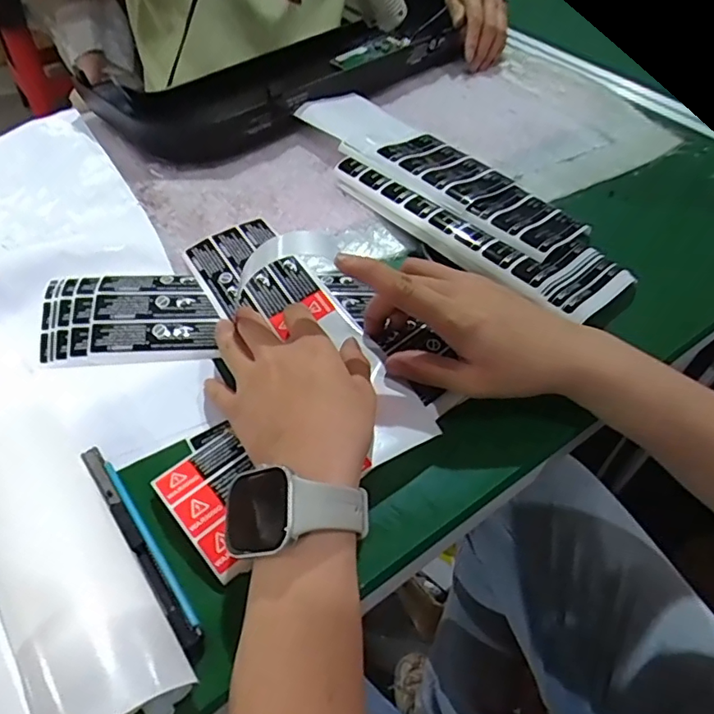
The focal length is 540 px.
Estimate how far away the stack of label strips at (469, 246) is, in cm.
45.7
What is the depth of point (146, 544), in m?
0.295
